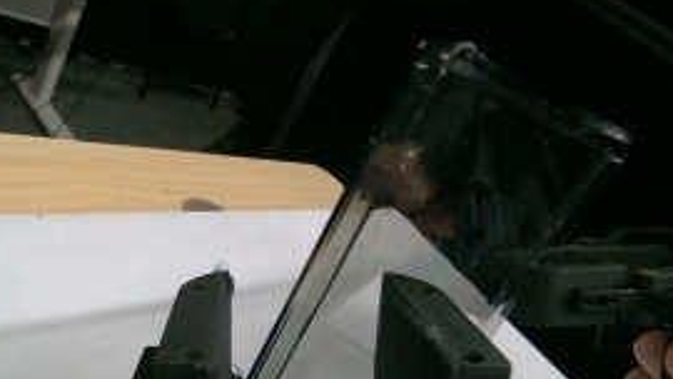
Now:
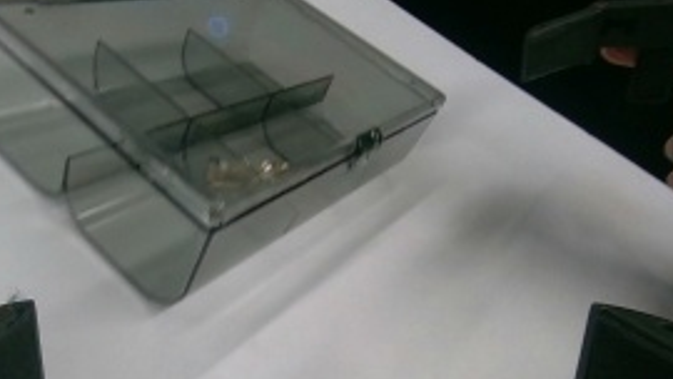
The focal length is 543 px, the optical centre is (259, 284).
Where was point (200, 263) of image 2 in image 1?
out of view
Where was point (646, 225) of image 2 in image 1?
out of view
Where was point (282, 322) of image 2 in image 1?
out of view
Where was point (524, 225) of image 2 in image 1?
out of view
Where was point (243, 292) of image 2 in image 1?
out of view
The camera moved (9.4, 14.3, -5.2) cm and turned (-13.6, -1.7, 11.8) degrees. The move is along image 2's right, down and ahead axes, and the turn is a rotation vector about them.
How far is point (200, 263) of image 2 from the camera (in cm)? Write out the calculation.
Match in image 1: out of view, so can't triangulate
Estimated depth ~ 16.8 cm
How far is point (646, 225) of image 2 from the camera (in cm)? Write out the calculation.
Match in image 1: out of view, so can't triangulate
Estimated depth ~ 40.5 cm
